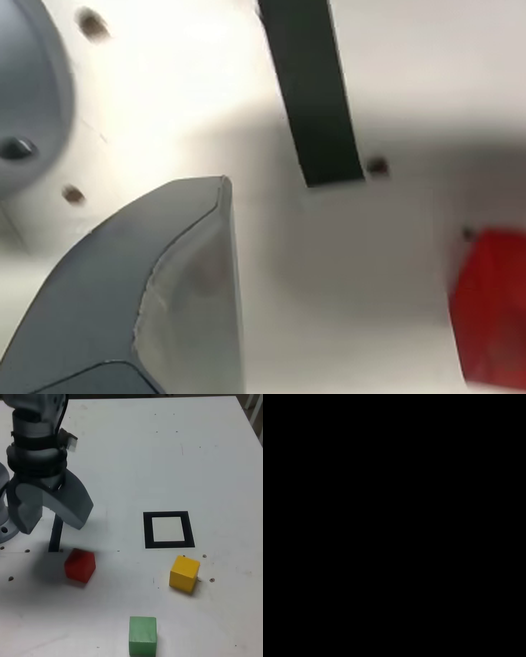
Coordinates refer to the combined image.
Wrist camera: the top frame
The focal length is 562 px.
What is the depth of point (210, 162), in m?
0.200
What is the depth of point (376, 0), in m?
0.156
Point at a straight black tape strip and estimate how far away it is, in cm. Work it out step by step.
Pixel: (295, 34)
Endpoints: (268, 41), (333, 28)
Apparent span = √((333 - 268)² + (41 - 28)²) = 66 px
Actual span ≈ 1.9 cm
Depth = focal length × actual span / apparent span = 562 × 1.9 / 66 = 16.2 cm
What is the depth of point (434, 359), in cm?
24.5
